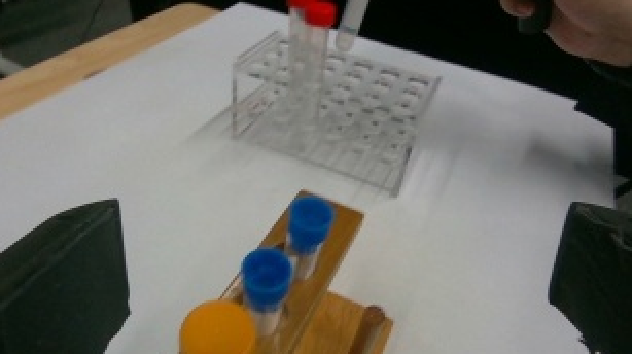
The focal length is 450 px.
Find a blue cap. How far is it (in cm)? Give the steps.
Location: (268, 268)
Opposite edges: (266, 248), (266, 305)
Size in the image = 305 - 248 = 57 px
True size: about 1.9 cm
Distance from the camera = focal length * true size / size in the image = 450 * 1.9 / 57 = 15.0 cm
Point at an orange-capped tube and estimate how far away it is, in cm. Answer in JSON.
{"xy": [219, 332], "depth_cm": 12.0}
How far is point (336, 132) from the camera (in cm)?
37.5
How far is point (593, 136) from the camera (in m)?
0.46
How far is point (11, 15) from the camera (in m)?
1.99
